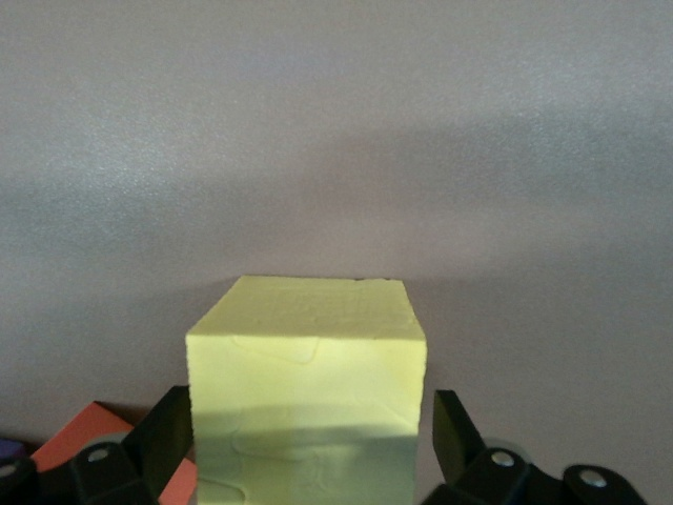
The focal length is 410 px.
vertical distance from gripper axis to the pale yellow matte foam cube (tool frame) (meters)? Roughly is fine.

0.04 metres up

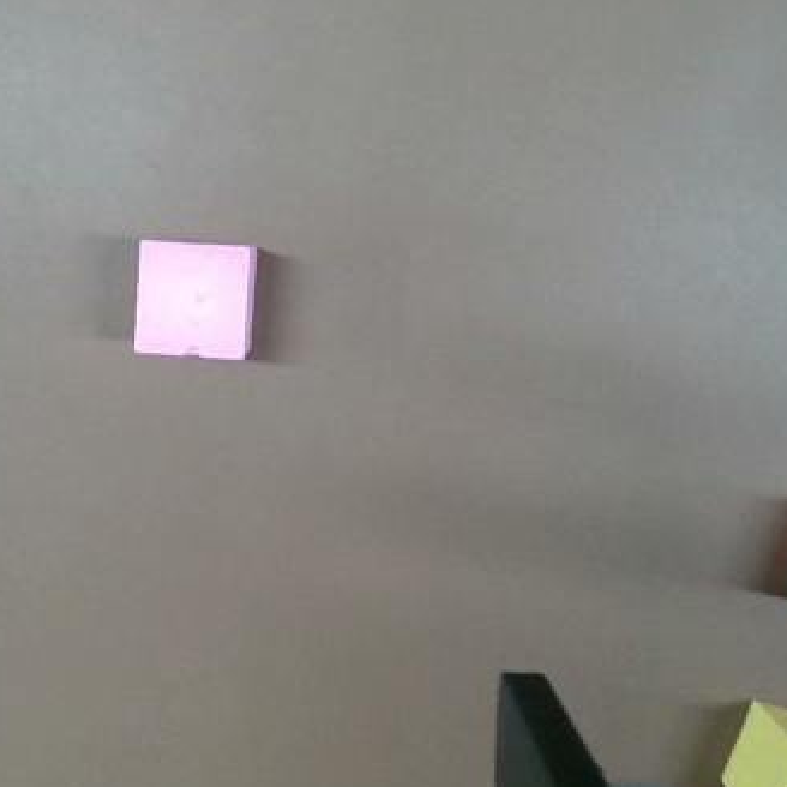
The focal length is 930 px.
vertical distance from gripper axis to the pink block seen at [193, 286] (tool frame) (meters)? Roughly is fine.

0.08 metres up

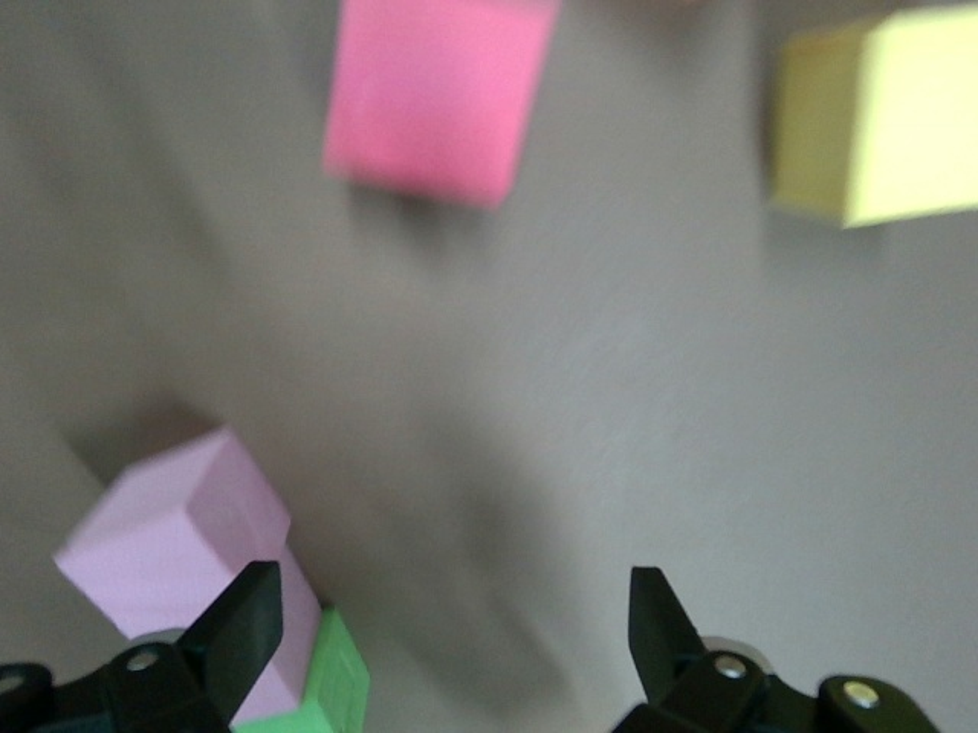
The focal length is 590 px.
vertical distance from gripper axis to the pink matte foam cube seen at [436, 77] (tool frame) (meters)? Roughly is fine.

0.15 metres up

